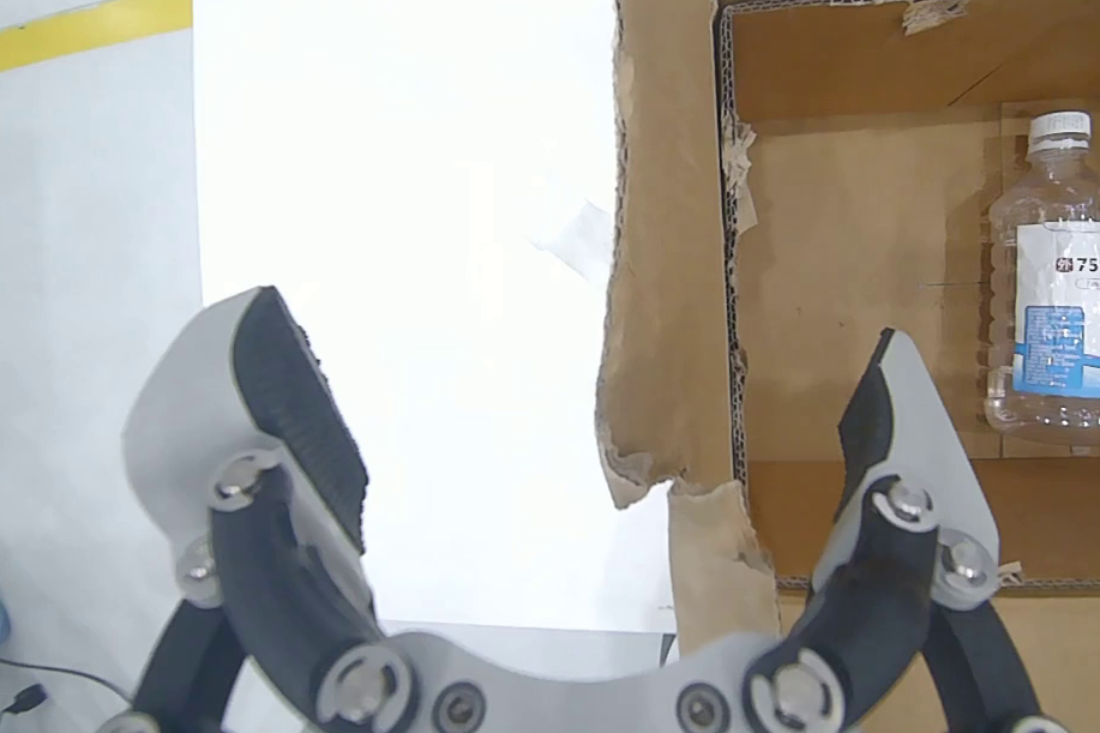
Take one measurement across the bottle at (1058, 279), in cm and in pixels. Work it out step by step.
True span: about 18.2 cm
Edges: (1055, 441), (1063, 111)
Span in pixels = sqrt((1063 - 1055)^2 + (441 - 111)^2) = 330 px
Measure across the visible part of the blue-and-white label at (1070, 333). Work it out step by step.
True span: about 9.1 cm
Edges: (1069, 396), (1073, 222)
Span in pixels = sqrt((1073 - 1069)^2 + (396 - 222)^2) = 174 px
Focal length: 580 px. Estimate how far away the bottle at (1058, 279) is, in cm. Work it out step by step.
Distance from the camera = focal length * true span / span in pixels = 580 * 18.2 / 330 = 32.0 cm
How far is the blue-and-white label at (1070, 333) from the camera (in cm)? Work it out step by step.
Distance from the camera = focal length * true span / span in pixels = 580 * 9.1 / 174 = 30.3 cm
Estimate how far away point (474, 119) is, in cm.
40.4
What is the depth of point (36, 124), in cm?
116.9
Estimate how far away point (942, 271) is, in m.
0.355
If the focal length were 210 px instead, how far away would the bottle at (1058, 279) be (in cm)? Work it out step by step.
Distance from the camera = focal length * true span / span in pixels = 210 * 18.2 / 330 = 11.6 cm
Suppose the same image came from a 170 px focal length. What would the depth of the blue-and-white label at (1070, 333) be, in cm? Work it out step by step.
Distance from the camera = focal length * true span / span in pixels = 170 * 9.1 / 174 = 8.9 cm
